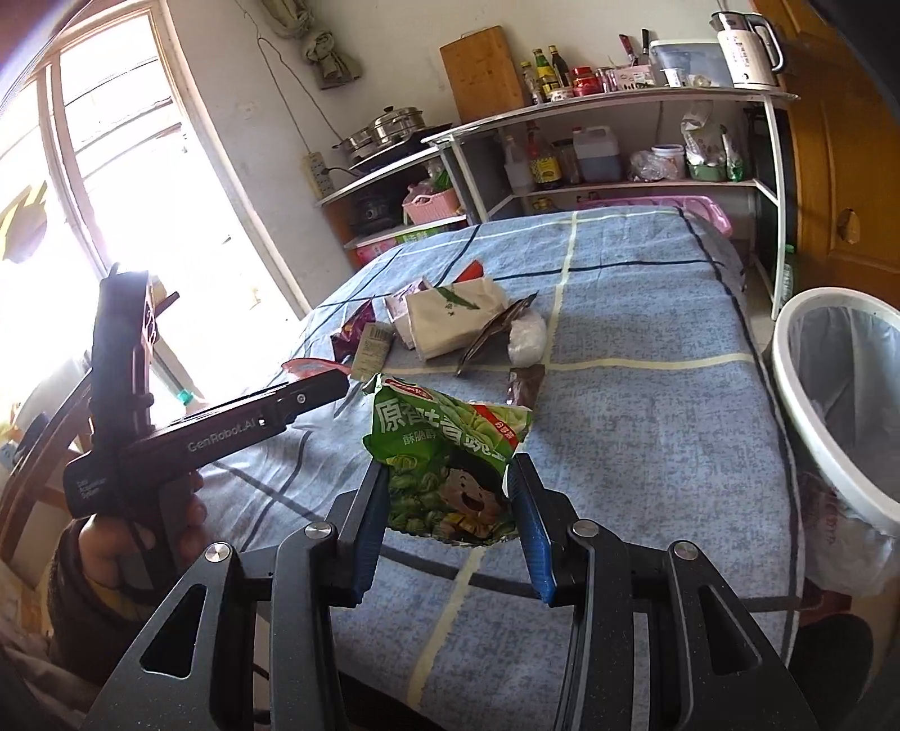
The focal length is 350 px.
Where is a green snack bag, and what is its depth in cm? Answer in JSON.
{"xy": [444, 433], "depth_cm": 11.6}
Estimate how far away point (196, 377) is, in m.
1.165
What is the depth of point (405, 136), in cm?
102.8
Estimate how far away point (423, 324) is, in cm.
27.6
